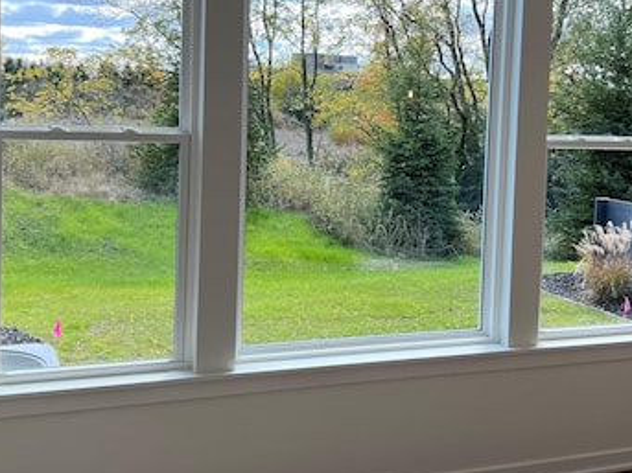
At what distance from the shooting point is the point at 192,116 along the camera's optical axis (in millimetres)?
2785

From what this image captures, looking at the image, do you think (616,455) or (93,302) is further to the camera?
(616,455)

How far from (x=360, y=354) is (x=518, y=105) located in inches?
44.8

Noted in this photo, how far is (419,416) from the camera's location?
3155 mm

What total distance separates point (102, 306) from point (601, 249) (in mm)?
2054

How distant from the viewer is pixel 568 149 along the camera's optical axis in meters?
3.33

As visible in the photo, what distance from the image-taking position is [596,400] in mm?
3426

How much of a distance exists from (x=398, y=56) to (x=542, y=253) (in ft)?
3.24

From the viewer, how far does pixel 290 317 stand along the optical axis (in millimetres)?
3059

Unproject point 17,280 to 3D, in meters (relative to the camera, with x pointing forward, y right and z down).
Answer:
(2.72, -0.97, 0.14)

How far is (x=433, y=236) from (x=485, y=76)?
670 mm

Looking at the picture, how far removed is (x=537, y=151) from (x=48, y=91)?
72.0 inches

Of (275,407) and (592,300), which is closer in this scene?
(275,407)

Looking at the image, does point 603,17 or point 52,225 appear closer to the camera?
point 52,225

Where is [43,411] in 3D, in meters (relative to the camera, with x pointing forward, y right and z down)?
(2.69, -0.87, 0.55)

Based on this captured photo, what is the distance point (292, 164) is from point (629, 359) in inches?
65.8

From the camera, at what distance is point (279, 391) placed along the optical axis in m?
2.94

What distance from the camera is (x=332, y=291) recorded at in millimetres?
3113

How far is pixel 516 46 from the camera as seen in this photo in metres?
3.11

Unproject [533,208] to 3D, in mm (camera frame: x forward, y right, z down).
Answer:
(3213, 863, -111)

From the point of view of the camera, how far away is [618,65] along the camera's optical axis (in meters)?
3.37
